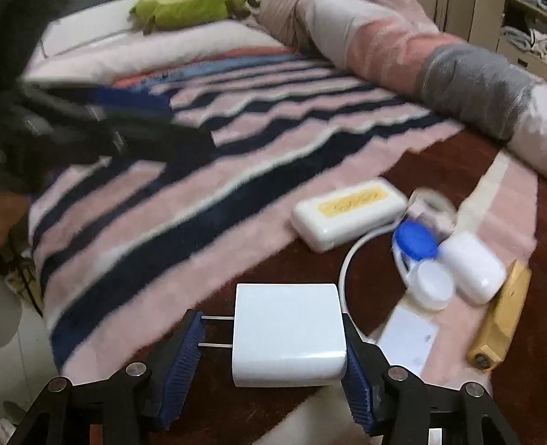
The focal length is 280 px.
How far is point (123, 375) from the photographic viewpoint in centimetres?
6.4

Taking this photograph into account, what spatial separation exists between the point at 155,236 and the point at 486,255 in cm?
22.7

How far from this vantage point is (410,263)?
0.151 metres

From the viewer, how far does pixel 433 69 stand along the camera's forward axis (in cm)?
36.3

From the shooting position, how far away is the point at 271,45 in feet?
1.939

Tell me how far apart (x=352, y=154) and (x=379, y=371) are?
0.683 ft

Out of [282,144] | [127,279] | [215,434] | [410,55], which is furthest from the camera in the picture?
[410,55]

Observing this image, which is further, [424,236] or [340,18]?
[340,18]

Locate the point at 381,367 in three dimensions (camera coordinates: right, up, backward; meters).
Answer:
(0.035, -0.045, -0.075)

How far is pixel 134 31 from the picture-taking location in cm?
66.2

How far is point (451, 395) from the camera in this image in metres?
0.059

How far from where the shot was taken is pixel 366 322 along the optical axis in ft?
0.437

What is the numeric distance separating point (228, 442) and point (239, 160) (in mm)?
209

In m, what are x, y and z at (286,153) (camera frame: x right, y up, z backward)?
(0.012, 0.062, -0.246)

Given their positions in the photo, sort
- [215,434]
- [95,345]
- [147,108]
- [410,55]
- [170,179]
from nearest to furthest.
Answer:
[215,434] < [95,345] < [147,108] < [170,179] < [410,55]

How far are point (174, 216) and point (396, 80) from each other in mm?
462

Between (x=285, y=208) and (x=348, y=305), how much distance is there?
0.271 ft

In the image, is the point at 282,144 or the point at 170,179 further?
the point at 282,144

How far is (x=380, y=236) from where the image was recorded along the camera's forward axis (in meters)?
0.176

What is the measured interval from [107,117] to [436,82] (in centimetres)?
49.1

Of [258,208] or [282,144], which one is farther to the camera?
[282,144]

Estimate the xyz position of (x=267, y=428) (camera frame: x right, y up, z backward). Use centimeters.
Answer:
(-0.2, -8.8, -9.7)

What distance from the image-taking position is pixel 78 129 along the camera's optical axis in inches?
2.61
